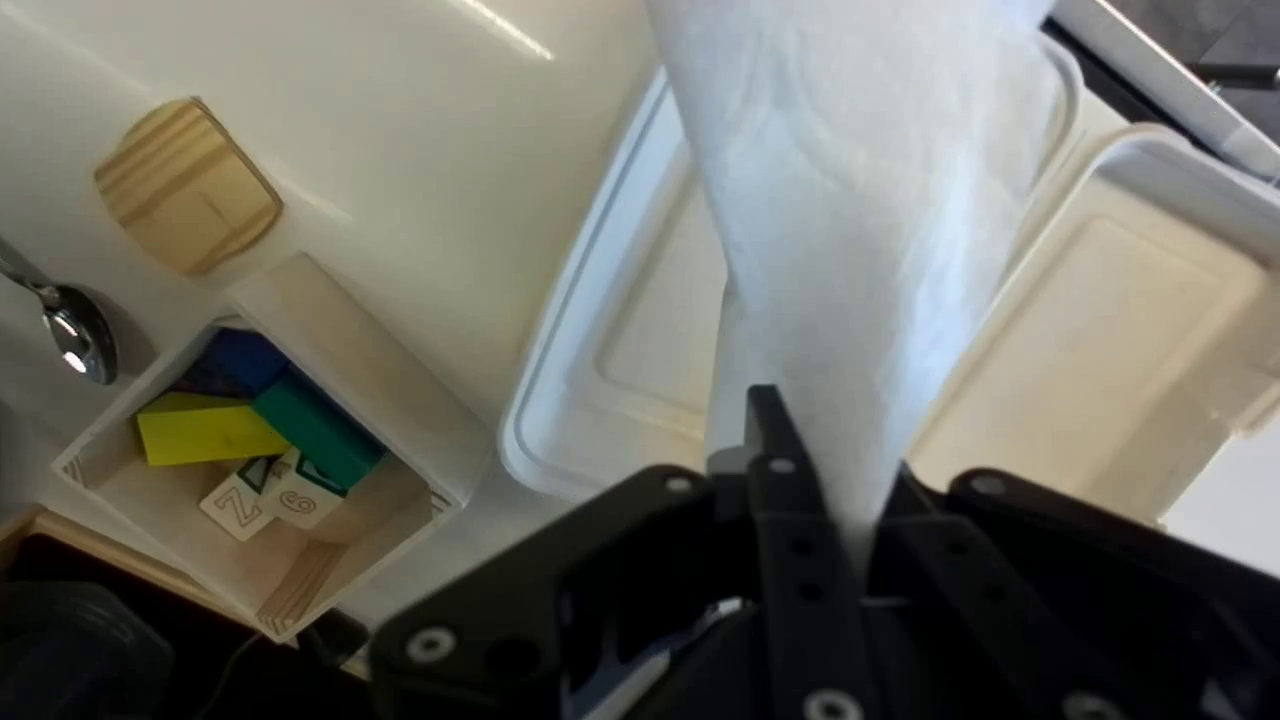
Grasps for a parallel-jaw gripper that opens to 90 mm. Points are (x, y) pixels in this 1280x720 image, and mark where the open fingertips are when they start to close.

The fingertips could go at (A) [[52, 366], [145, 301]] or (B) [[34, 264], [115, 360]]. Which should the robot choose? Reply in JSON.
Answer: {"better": "A", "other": "finger_hits_object"}

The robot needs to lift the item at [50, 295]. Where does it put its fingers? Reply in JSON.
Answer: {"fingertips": [[57, 357], [125, 294]]}

